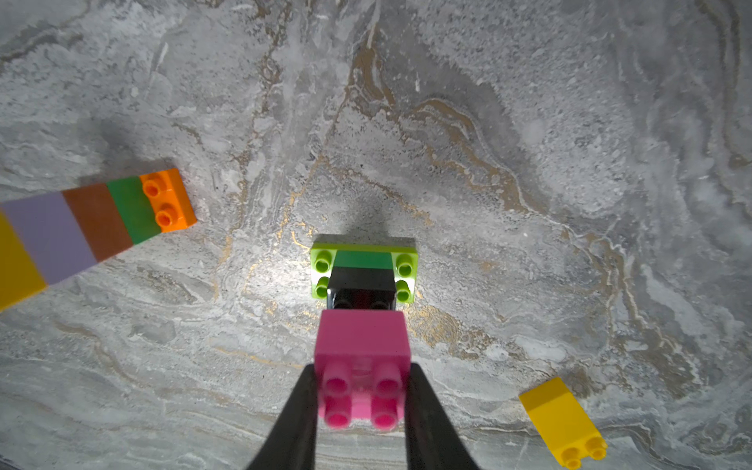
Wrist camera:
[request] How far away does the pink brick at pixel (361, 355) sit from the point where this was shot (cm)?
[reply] From the viewpoint of this photo, the pink brick at pixel (361, 355) is 8.1 cm away.
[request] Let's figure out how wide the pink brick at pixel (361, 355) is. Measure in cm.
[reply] The pink brick at pixel (361, 355) measures 2.9 cm across.
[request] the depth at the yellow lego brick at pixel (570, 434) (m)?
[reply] The depth of the yellow lego brick at pixel (570, 434) is 0.172 m.
